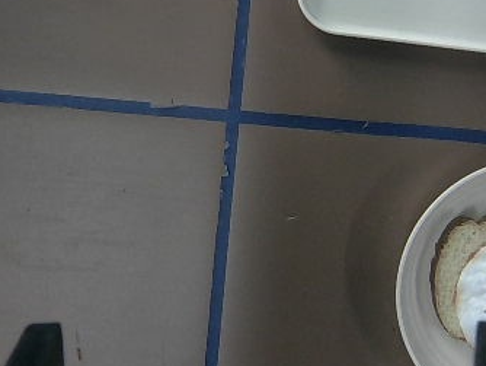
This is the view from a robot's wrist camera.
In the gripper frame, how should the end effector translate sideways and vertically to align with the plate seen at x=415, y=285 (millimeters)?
Shift 136 mm to the right and 118 mm down.

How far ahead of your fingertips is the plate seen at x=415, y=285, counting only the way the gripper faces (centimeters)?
32.8 cm.

